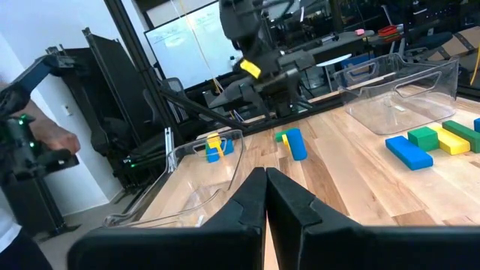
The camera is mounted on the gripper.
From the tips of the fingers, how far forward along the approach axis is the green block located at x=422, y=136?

Approx. 26.6 cm

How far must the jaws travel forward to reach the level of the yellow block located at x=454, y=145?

Approx. 23.7 cm

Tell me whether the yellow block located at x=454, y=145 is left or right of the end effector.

Right

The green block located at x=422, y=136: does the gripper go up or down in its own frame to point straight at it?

Down

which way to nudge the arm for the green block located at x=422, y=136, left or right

Right

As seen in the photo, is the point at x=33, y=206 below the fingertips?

Yes

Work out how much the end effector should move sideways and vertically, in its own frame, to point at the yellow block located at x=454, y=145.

29.9 cm right, 8.4 cm down

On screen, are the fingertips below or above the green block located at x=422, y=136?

Below

